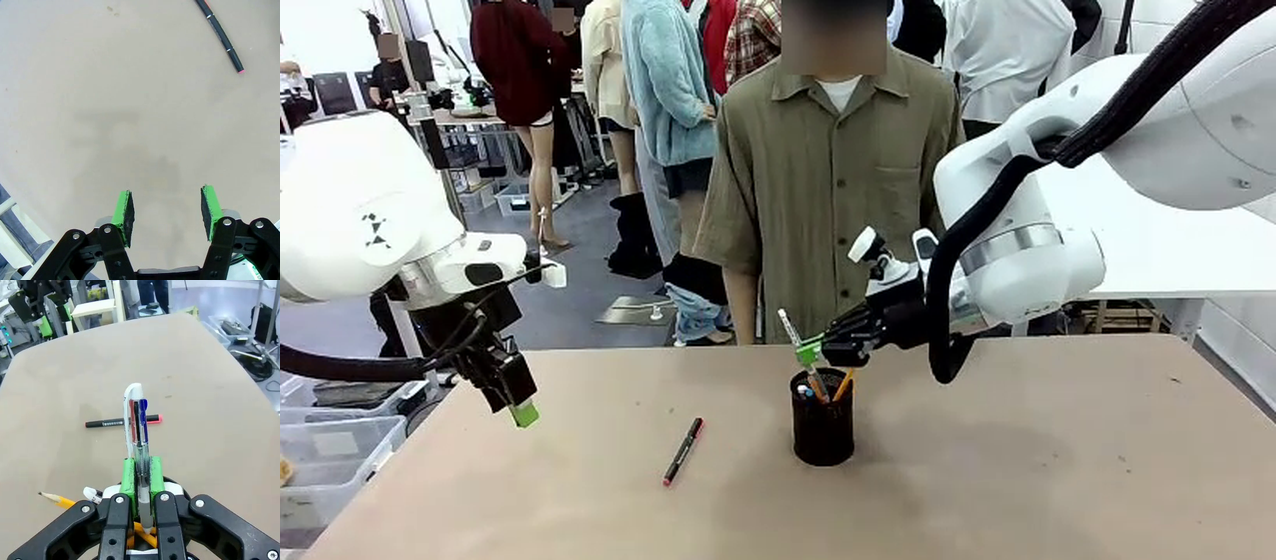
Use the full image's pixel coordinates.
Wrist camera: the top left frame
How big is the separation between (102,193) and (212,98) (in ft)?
0.66

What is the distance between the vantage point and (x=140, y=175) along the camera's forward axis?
289 millimetres

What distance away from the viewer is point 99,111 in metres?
0.27

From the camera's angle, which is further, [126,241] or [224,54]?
[224,54]

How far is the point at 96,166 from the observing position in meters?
0.29

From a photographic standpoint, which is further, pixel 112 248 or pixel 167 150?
pixel 167 150

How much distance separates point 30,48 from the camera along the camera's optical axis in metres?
0.26

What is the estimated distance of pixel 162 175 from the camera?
0.29 meters

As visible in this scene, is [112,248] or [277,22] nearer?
[112,248]

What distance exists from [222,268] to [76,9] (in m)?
0.32

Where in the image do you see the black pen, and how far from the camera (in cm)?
(219, 35), 23.8 cm

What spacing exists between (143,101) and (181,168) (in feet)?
0.34

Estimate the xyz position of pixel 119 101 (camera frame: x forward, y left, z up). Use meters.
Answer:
(0.269, 0.026, 0.050)

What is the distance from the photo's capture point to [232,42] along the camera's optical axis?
0.800 ft

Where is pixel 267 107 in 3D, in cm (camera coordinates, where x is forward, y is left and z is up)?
(25.9, -17.9, 4.7)

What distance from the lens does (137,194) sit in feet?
0.97

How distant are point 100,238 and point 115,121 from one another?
0.636 feet

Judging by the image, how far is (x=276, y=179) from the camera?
0.919ft
